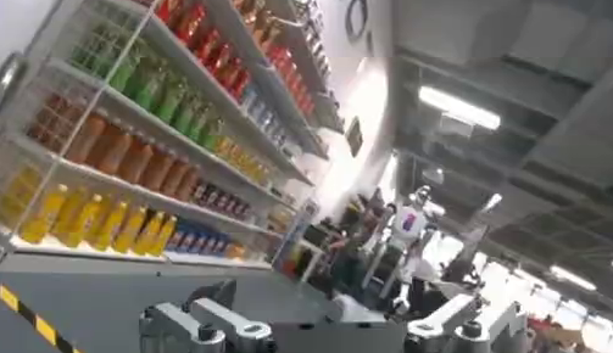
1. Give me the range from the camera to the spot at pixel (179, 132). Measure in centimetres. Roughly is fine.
About 196 cm.
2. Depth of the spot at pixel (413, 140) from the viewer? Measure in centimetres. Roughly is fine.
Roughly 747 cm.
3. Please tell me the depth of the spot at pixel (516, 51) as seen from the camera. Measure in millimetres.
Around 4694 mm.
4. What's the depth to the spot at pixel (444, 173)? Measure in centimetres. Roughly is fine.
Depth: 732 cm.
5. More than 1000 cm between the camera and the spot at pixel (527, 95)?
No.
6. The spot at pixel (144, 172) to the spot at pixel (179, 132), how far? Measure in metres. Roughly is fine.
0.26 m
